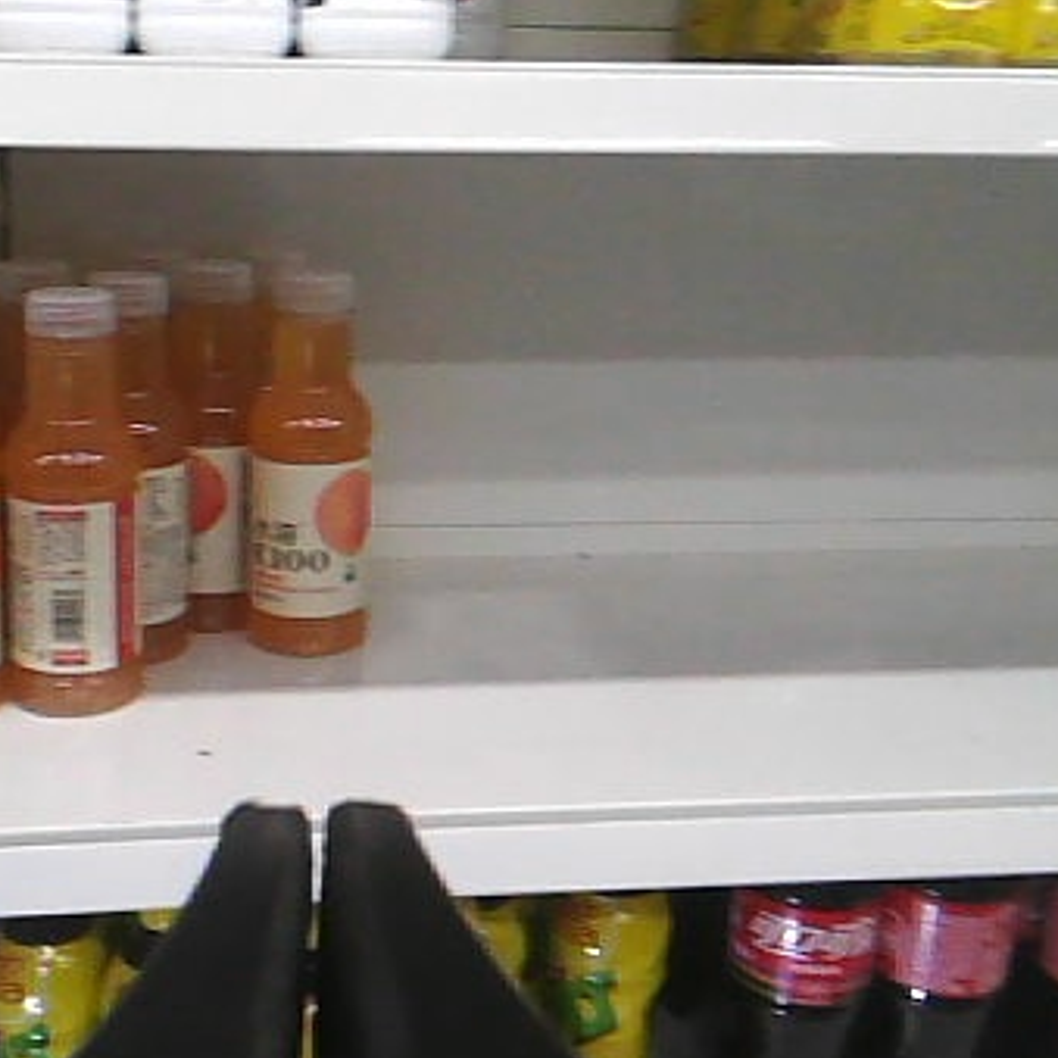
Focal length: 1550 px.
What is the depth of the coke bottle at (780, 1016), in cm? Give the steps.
True size ≈ 6.5 cm
Edges: (727, 1011), (851, 1023)
Size in pixels = √((851 - 727)² + (1023 - 1011)²) = 125 px
Depth = focal length × true size / size in pixels = 1550 × 6.5 / 125 = 80.6 cm
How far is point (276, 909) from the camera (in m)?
0.097
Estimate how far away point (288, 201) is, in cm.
89.0
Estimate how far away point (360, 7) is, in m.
0.608
